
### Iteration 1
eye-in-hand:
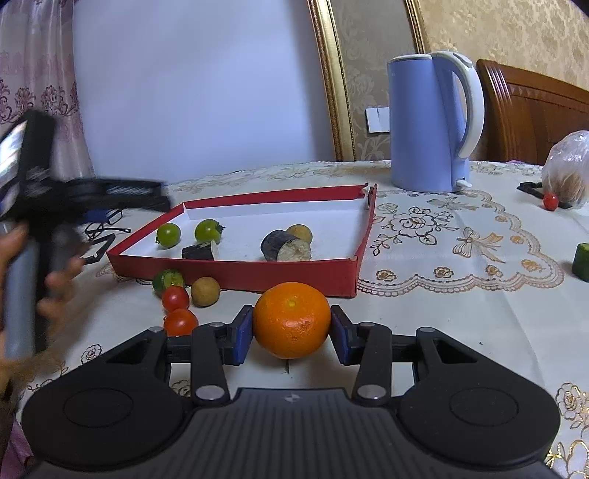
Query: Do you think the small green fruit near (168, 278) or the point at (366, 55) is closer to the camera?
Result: small green fruit near (168, 278)
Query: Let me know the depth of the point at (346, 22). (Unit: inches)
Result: 28.1
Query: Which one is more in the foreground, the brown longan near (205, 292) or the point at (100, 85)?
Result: brown longan near (205, 292)

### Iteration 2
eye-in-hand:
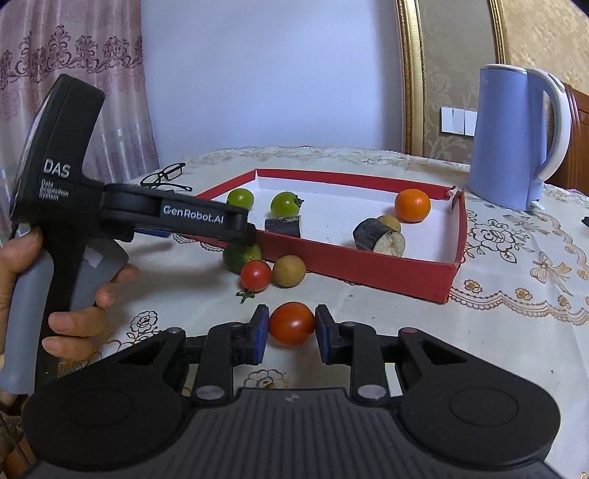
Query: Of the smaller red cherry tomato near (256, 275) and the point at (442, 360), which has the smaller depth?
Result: point at (442, 360)

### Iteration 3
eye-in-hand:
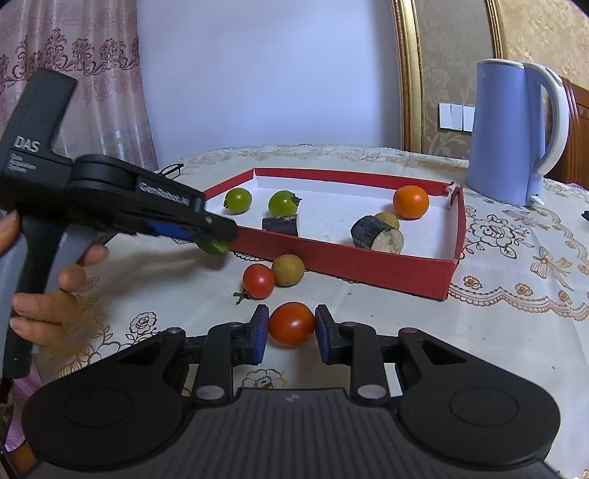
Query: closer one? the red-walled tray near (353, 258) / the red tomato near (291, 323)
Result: red tomato
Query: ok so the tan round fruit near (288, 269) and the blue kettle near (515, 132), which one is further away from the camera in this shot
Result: blue kettle
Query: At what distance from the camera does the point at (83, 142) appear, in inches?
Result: 35.6
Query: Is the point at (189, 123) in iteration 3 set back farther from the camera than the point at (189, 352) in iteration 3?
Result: Yes.

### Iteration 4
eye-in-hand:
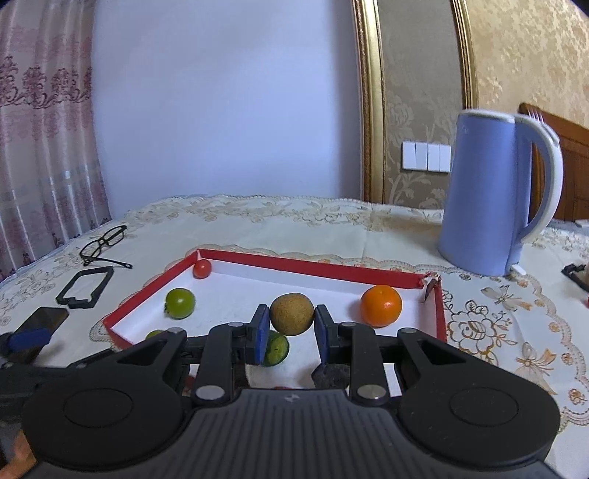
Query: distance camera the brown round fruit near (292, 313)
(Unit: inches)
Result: 5.0
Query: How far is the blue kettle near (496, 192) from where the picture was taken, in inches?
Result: 11.3
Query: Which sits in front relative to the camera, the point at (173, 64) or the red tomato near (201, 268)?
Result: red tomato near (201, 268)

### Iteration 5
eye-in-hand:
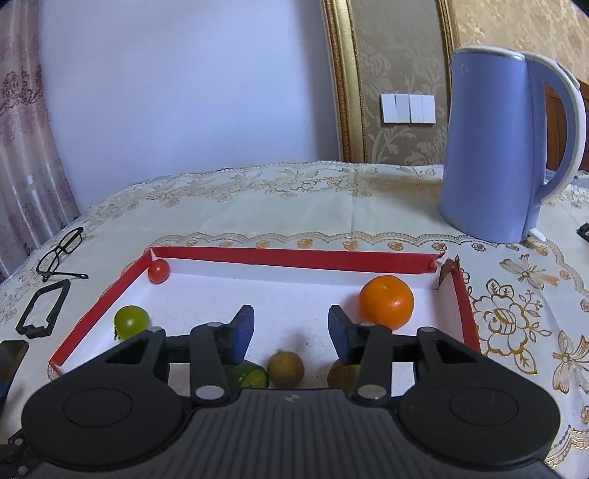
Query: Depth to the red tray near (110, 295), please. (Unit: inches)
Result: 9.3
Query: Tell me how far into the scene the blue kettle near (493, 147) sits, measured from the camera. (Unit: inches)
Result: 8.8
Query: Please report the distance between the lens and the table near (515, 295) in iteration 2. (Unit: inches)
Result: 6.8
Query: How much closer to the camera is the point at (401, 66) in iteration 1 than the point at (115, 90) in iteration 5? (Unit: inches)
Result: 16.6
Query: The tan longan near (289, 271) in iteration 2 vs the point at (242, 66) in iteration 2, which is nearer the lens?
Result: tan longan near (289, 271) in iteration 2
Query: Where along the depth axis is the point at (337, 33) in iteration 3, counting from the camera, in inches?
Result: 31.2
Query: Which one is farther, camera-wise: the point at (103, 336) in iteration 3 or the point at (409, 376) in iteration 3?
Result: point at (103, 336) in iteration 3
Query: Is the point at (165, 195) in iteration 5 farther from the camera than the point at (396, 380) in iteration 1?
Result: Yes.
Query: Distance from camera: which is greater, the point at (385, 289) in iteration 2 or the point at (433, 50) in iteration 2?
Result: point at (433, 50) in iteration 2
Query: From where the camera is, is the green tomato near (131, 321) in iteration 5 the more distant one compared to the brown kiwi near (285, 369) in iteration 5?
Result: Yes.
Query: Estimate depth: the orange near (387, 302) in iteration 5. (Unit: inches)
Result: 7.2
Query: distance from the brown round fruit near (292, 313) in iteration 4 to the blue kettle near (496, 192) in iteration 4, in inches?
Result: 13.0
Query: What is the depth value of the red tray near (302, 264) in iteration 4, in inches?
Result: 13.1
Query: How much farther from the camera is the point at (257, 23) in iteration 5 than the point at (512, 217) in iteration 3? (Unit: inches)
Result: 14.5
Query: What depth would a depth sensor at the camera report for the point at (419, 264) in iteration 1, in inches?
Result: 9.1
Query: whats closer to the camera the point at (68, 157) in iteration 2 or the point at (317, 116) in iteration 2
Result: point at (68, 157) in iteration 2
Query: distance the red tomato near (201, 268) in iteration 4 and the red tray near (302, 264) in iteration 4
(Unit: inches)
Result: 5.6
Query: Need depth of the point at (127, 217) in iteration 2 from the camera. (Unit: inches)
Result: 4.8
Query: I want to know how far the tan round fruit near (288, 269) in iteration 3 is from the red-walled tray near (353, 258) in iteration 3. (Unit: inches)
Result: 2.0
